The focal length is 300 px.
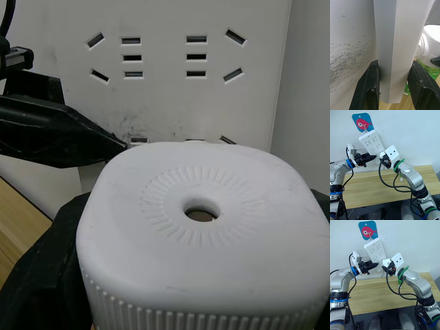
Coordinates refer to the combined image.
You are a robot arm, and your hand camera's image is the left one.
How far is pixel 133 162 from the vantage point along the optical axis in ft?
0.273

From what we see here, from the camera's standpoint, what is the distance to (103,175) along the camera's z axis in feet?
0.262

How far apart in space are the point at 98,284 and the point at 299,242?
42mm

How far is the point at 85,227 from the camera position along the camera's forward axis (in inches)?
2.51

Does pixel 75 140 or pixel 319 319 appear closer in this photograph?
pixel 319 319

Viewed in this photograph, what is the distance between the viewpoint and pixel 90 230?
0.205 feet

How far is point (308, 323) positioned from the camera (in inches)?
2.42

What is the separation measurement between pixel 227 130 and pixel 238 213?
5.6cm

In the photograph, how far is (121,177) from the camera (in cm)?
7.7

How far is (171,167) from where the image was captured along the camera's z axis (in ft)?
0.270

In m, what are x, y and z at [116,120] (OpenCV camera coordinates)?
(-0.020, -0.018, 0.123)

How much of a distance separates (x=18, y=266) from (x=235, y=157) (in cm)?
6.2

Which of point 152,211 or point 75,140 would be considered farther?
point 75,140

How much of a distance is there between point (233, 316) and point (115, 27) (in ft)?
0.320

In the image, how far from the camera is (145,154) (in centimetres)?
8.7

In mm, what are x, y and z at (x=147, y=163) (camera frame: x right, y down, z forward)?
(-5, 0, 83)

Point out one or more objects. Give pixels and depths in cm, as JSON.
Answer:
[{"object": "mosquito repellent heater", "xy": [208, 236], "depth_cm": 6.4}]

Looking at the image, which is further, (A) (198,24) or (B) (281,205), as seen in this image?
(A) (198,24)
